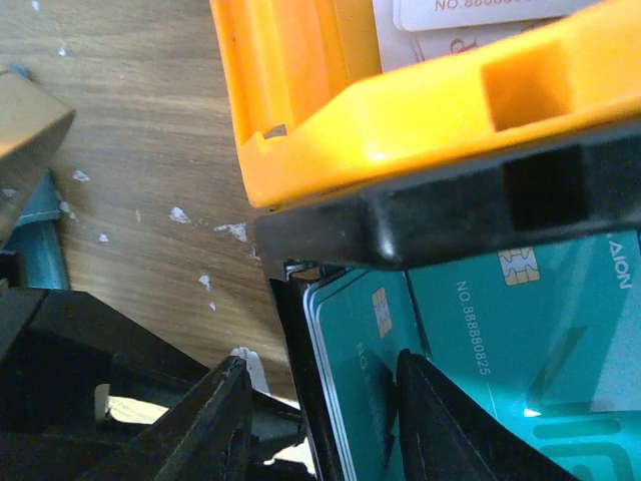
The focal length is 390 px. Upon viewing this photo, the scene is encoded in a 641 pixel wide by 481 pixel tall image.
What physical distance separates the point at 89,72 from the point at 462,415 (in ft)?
0.55

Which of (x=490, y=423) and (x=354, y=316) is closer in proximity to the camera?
(x=490, y=423)

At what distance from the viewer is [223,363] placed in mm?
86

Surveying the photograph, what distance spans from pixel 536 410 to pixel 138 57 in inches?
6.70

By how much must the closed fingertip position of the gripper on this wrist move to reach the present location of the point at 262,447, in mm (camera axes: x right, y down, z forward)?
(-19, 32, 27)

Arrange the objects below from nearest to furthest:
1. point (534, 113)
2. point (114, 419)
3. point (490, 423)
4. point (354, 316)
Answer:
point (534, 113) < point (490, 423) < point (354, 316) < point (114, 419)

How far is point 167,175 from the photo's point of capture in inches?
5.65

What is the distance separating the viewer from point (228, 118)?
13.3 centimetres

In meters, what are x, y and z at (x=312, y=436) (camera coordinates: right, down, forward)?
(-0.002, 0.042, 0.084)

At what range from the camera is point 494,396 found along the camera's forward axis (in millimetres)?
105

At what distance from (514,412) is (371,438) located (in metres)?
0.04

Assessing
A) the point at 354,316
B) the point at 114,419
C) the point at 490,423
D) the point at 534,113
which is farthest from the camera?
the point at 114,419

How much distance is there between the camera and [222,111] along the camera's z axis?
0.436 ft

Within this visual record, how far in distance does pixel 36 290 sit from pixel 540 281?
13.0 cm

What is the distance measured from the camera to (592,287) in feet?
0.31

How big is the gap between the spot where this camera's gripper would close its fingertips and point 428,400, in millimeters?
29

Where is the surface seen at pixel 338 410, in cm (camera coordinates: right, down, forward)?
(0.3, 3.4, 7.8)

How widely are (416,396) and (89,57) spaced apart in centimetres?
16.3

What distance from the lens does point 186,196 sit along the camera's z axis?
142 mm

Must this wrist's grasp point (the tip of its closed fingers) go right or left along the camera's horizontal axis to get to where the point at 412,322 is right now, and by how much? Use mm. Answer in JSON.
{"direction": "right", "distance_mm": 24}

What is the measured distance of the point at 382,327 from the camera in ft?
0.31

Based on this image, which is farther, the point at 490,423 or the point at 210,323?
the point at 210,323

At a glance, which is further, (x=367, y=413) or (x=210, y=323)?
(x=210, y=323)

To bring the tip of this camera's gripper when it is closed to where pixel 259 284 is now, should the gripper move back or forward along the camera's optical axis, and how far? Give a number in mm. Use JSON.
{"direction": "forward", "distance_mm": 42}

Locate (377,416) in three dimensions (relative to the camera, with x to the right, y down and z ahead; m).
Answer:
(0.012, 0.039, 0.088)

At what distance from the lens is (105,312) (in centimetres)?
10.7
